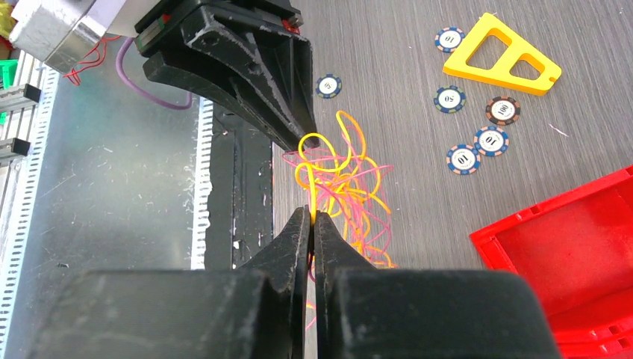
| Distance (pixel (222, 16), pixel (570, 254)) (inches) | 16.3 |
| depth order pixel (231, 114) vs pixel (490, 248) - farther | pixel (231, 114) |
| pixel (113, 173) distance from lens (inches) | 21.7 |
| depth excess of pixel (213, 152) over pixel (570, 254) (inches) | 6.1 |
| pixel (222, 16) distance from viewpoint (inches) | 6.6 |
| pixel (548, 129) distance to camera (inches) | 15.5 |
